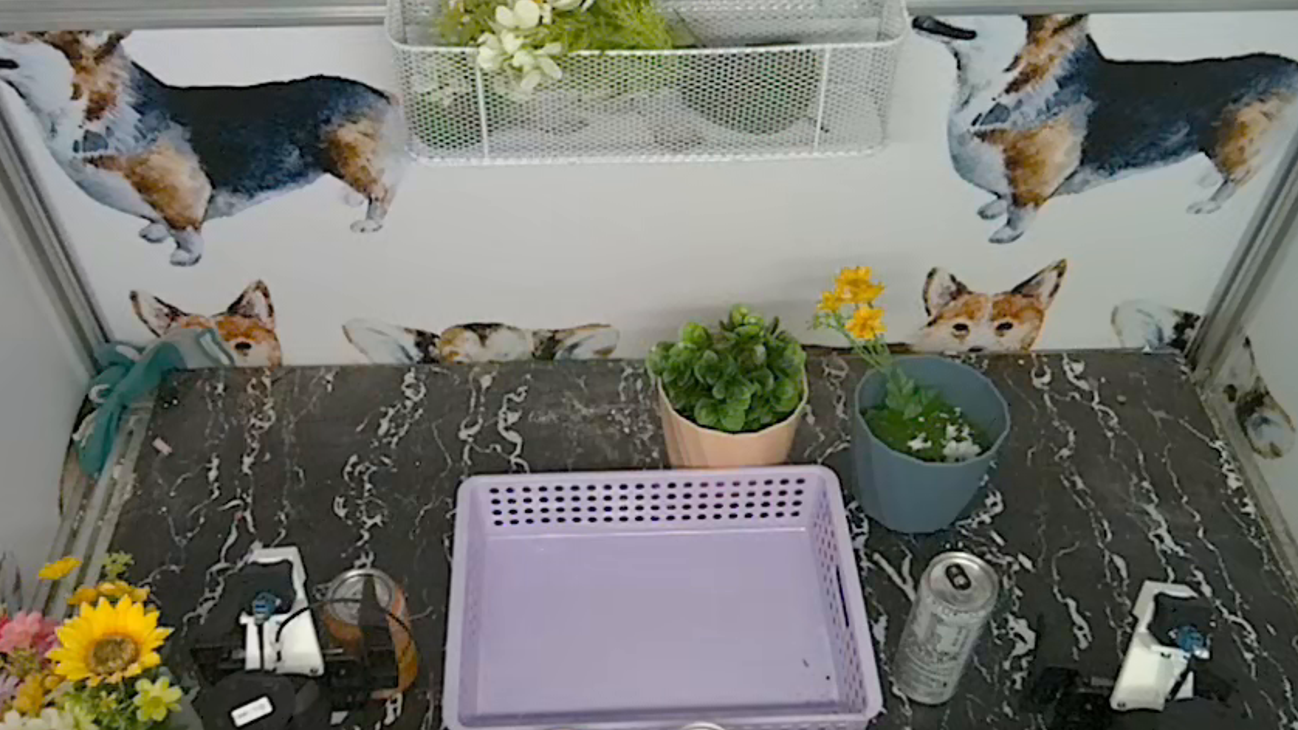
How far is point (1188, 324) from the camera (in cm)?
126.8
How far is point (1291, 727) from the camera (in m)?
0.970
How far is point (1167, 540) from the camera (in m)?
1.097
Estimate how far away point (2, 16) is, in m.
0.938
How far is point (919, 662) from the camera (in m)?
0.934
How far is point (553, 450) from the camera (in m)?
1.169
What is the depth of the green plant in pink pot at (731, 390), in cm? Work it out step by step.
Opposite edges: (657, 407), (805, 374)
True size: about 13.8 cm
Size in the image = sqrt((805 - 657)^2 + (407 - 374)^2) = 152 px
Focal length: about 1160 px
Distance = focal length * true size / size in the image = 1160 * 13.8 / 152 = 105.3 cm
